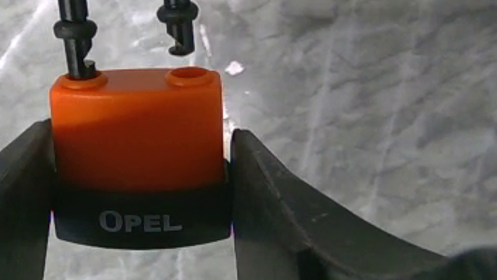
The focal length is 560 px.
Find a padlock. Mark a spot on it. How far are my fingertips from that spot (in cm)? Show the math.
Where the fingertips would meet: pixel (148, 138), depth ~ 14.9 cm
Padlock: pixel (136, 132), depth ~ 12.9 cm
Ahead = object depth - fingertip depth = 12.9 - 14.9 = -2.0 cm
Right of the fingertips ~ -0.2 cm
Down from the fingertips ~ -0.4 cm
Straight-line distance = sqrt(ahead**2 + right**2 + down**2) = sqrt((-2.0)**2 + (-0.2)**2 + (-0.4)**2) = 2.0 cm
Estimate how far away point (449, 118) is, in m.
0.208
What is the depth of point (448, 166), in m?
0.213
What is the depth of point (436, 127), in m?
0.211
